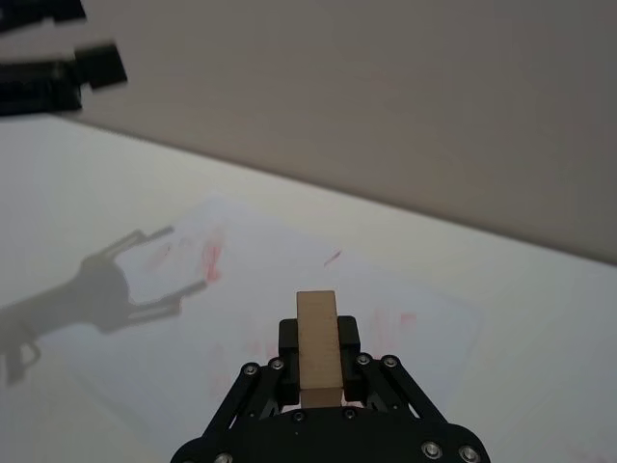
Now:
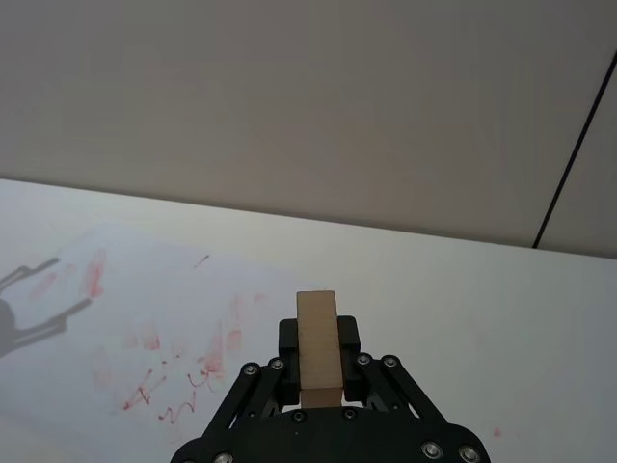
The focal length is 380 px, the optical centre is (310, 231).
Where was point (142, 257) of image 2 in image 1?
[262, 241]
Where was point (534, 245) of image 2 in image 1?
out of view
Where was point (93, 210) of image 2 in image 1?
[210, 180]
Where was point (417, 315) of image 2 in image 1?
out of view
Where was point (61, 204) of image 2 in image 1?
[178, 168]
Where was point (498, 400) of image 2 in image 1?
out of view
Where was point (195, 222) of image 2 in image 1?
[321, 209]
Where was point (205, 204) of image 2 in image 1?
[329, 189]
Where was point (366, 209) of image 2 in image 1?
[530, 225]
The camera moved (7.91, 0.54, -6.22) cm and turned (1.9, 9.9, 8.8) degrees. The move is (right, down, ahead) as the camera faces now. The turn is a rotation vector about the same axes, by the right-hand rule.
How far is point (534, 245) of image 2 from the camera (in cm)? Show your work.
Match in image 1: out of view, so can't triangulate
Depth by eye ≈ 45.7 cm
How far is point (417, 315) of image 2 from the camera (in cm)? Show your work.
Match in image 1: out of view, so can't triangulate
Depth by eye ≈ 34.8 cm
